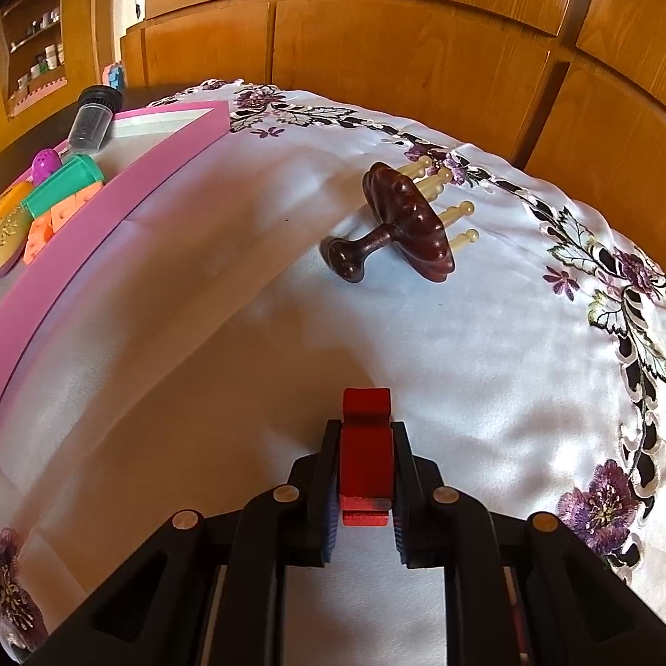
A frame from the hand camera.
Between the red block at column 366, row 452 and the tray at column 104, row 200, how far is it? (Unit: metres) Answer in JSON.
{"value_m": 0.190}
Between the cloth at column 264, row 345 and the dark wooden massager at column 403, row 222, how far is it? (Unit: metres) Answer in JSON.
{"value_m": 0.077}
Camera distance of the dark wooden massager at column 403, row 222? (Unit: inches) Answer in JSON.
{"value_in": 5.1}
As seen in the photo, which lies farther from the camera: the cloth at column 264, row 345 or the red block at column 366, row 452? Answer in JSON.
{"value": "cloth"}
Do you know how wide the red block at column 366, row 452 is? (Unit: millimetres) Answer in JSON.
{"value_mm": 17}
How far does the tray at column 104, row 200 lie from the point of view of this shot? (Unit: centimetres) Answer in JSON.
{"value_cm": 12.9}
